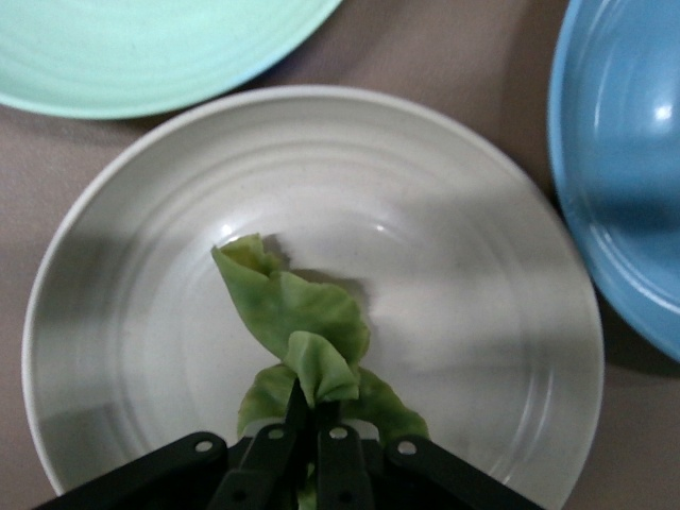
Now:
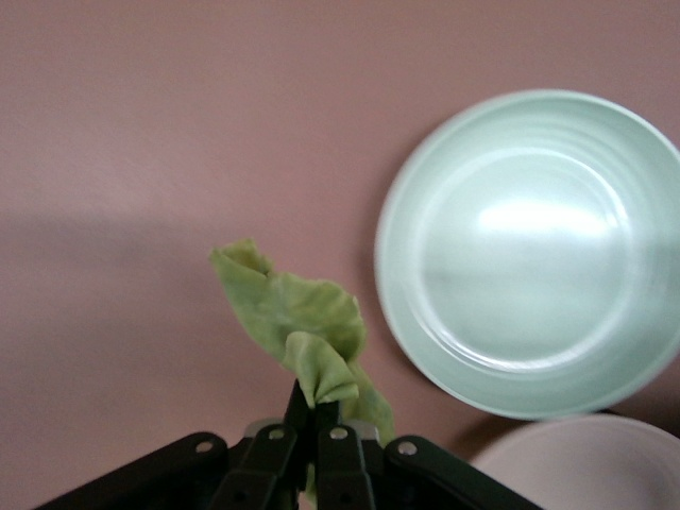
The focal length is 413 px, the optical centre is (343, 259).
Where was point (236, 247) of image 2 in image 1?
moved
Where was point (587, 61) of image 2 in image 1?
out of view
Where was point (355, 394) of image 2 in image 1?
moved
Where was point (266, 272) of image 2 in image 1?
moved
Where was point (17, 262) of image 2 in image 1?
out of view
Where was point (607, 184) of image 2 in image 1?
out of view
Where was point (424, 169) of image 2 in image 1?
out of view
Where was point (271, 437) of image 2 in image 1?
on the gripper
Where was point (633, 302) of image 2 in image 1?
out of view
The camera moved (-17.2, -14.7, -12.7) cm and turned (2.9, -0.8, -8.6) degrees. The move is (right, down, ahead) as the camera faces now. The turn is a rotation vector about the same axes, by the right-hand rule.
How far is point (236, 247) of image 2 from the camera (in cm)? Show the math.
Match in image 1: it moved, so can't triangulate
Depth ≈ 15.7 cm
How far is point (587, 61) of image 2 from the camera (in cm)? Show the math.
Match in image 1: out of view, so can't triangulate
Depth ≈ 25.9 cm
